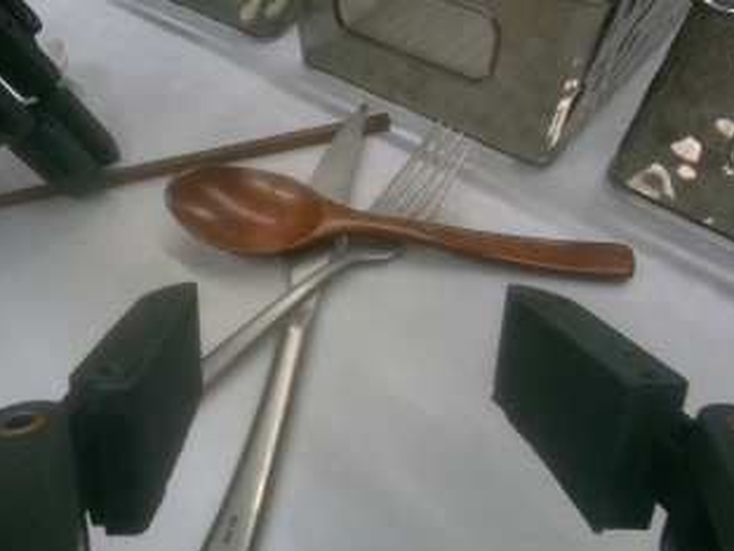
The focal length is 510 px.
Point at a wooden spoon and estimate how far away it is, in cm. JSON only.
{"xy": [245, 208], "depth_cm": 20.8}
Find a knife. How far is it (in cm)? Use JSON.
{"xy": [229, 540], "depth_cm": 15.6}
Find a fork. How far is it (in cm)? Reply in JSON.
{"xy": [415, 191], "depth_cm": 22.8}
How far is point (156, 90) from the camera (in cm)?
29.1
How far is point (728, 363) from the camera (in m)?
0.17
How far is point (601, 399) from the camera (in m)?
0.07
